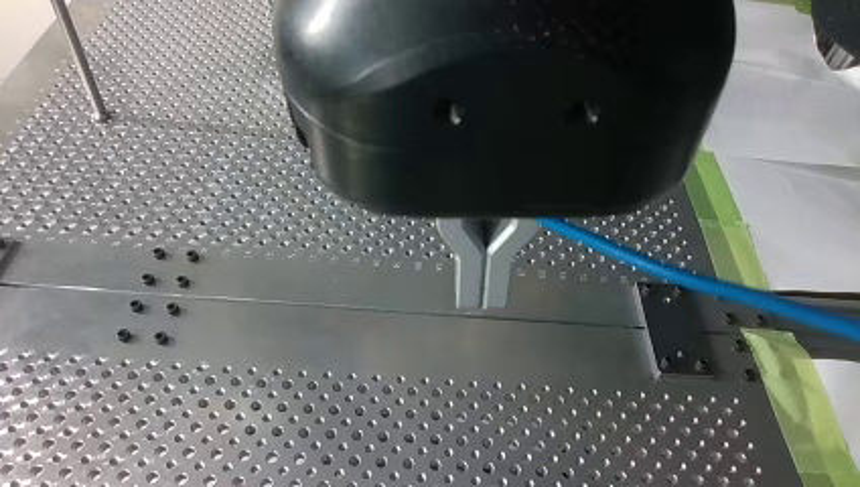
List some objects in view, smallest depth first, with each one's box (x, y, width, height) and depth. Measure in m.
green tape: [744, 329, 116, 158], 0.522 m
black metal bracket: [635, 282, 83, 95], 0.548 m
metal rod: [51, 0, 57, 122], 0.607 m
green tape: [686, 150, 83, 138], 0.637 m
white paper sheet: [716, 152, 144, 140], 0.675 m

